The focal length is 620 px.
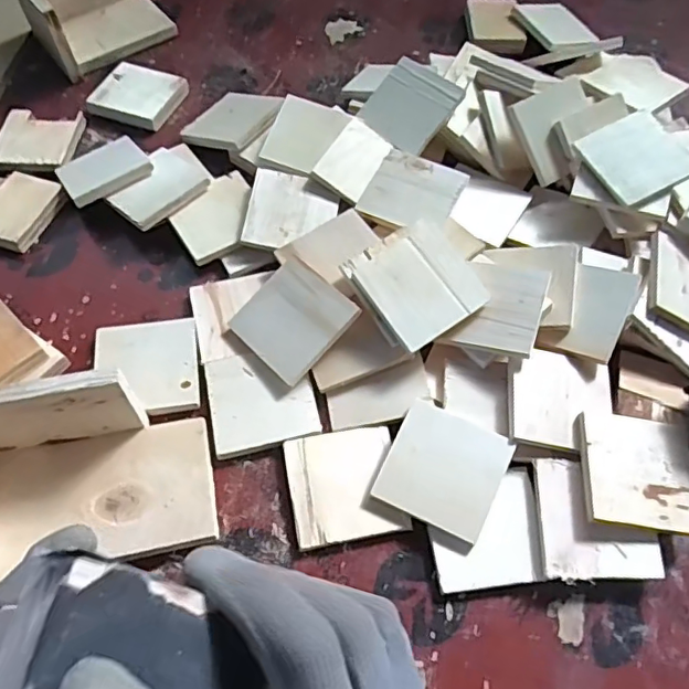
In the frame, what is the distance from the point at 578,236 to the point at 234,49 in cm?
49.8

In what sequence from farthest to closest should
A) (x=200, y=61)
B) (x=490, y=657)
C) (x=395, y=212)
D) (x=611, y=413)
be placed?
(x=200, y=61) → (x=395, y=212) → (x=611, y=413) → (x=490, y=657)

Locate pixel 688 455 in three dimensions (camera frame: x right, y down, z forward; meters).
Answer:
(0.277, 0.089, 0.498)

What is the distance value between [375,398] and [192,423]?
0.16m

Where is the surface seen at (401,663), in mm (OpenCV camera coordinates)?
(22, 121, 235)

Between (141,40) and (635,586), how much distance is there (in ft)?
2.67

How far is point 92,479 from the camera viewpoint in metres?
0.49

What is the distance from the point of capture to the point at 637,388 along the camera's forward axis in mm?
549

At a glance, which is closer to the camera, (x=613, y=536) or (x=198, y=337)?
(x=613, y=536)

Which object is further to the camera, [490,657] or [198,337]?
[198,337]

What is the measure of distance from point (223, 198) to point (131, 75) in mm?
235

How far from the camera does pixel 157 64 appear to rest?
78.6cm

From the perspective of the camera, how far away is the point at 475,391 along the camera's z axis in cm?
53.6

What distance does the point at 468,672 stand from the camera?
17.48 inches

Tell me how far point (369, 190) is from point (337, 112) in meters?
0.11

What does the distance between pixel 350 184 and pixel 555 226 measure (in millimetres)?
214

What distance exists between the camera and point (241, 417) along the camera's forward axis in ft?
1.73

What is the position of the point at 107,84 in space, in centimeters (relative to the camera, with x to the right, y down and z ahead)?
(-28.2, -31.0, 73.7)

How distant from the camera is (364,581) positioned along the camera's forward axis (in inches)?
18.62

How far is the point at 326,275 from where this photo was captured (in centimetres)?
56.8

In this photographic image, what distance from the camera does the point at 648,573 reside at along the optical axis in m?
0.46

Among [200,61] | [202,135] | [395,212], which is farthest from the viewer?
[200,61]

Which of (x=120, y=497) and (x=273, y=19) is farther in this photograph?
(x=273, y=19)
